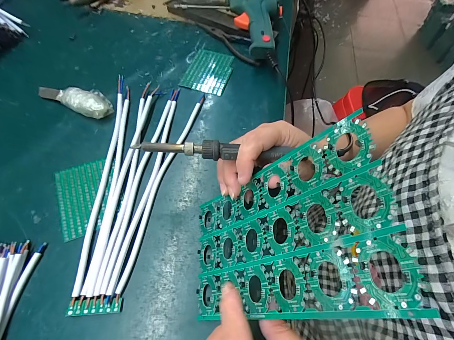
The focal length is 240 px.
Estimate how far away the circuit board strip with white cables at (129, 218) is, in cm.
29.9
